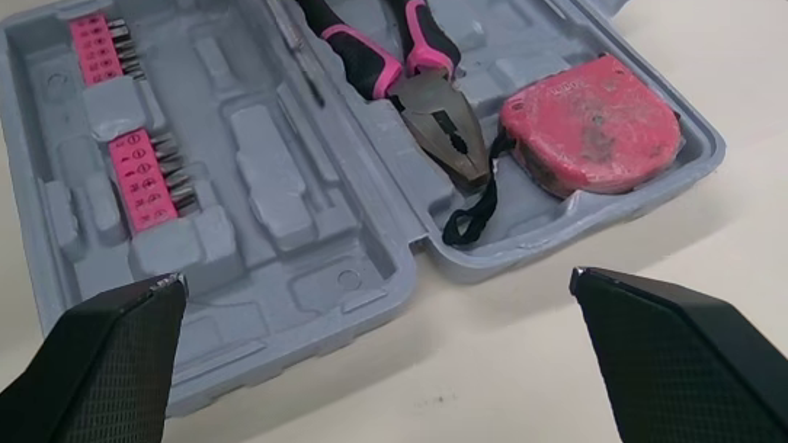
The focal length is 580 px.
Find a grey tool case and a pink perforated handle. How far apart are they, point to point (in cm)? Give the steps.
Grey tool case: at (320, 198), depth ≈ 21.2 cm
Pink perforated handle: at (146, 196), depth ≈ 21.0 cm
Difference across the image ≈ 6.4 cm
Depth difference = 21.2 − 21.0 = 0.2 cm
Total distance = √(difference across the image² + depth difference²) = √(6.4² + 0.2²) = 6.4 cm
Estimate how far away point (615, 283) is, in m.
0.09
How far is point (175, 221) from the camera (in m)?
0.20
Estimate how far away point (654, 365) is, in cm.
7.7
